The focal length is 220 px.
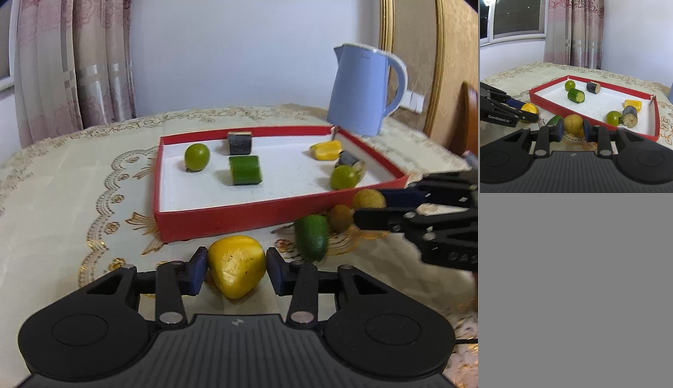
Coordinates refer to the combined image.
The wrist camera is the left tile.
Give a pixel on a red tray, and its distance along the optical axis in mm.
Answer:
(227, 222), 189 mm

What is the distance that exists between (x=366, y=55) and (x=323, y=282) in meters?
0.54

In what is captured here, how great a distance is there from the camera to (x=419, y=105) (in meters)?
0.76

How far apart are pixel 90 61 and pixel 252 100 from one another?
0.80 m

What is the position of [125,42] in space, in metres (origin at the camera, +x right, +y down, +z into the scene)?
(-0.590, -0.821, 0.851)

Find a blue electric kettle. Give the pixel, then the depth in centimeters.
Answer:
(364, 89), 42.7 centimeters

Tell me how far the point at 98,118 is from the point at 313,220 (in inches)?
33.74

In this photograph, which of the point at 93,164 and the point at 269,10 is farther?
the point at 269,10

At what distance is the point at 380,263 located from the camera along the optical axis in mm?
173

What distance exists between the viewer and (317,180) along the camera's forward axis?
28.2 centimetres

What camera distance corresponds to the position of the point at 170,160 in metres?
0.32

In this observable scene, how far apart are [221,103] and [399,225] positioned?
1121 millimetres

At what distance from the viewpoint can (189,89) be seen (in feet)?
3.50

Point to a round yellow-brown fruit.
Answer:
(369, 199)

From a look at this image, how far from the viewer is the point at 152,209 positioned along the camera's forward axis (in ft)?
0.74

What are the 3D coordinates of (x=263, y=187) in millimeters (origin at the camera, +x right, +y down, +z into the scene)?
(30, -13, 262)

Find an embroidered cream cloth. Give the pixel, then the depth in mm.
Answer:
[75, 194], 244 mm

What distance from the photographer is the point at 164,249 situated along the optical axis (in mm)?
184

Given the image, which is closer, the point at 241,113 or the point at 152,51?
the point at 241,113

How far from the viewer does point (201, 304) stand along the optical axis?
145 mm

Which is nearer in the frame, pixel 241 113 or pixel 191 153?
pixel 191 153
